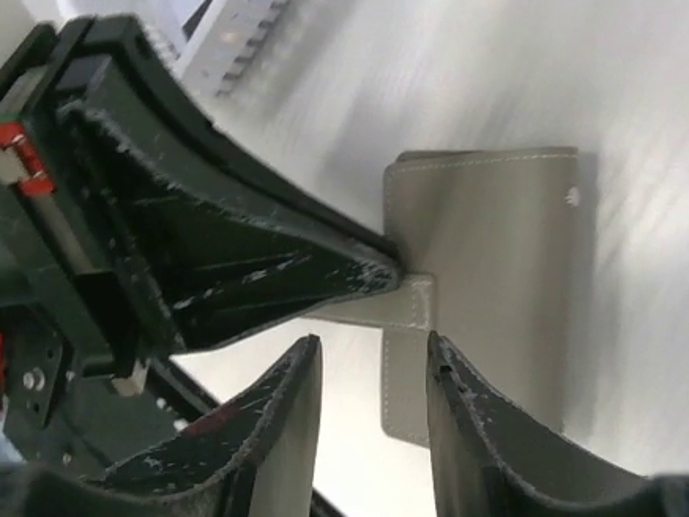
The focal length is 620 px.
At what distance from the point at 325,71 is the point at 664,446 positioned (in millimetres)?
194

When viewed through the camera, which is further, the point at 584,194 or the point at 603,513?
the point at 584,194

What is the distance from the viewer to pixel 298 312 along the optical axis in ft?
0.720

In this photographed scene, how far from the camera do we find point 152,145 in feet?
0.558

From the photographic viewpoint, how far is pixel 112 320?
0.193 metres

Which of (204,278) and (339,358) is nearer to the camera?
(204,278)

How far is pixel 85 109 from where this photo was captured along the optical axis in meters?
0.155

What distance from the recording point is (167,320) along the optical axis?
0.201 meters

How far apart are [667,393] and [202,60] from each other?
0.217 meters

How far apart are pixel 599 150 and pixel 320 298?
0.353 ft

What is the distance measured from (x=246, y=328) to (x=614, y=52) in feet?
0.503

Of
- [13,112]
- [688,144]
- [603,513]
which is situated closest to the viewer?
[603,513]

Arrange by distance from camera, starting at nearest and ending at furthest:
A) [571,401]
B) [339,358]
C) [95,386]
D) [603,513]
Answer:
[603,513], [571,401], [339,358], [95,386]

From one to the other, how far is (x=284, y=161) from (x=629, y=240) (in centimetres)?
15.2

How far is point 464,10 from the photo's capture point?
0.225m

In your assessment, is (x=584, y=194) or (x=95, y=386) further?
(x=95, y=386)

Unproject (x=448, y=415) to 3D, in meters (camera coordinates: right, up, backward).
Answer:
(0.016, -0.024, -0.095)

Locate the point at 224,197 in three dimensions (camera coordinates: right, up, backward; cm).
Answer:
(-3.5, 1.8, -18.5)

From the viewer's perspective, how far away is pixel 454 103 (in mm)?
230

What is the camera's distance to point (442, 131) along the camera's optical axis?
23.3 cm

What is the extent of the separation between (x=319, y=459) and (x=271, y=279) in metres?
0.106

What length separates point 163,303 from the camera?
196 mm

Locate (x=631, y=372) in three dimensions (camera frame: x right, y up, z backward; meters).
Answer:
(0.094, -0.038, -0.196)
